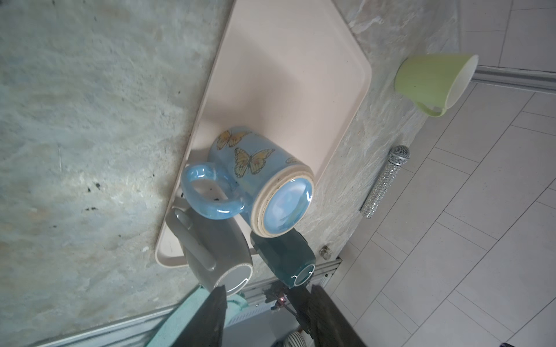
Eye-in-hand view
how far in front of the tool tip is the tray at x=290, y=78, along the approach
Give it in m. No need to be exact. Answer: 0.23 m
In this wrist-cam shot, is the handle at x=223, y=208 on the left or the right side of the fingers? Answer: left
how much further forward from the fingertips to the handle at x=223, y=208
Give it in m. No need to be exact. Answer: 0.09 m
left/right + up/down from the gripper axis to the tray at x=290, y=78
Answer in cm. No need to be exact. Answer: right by 3 cm, then up by 9 cm
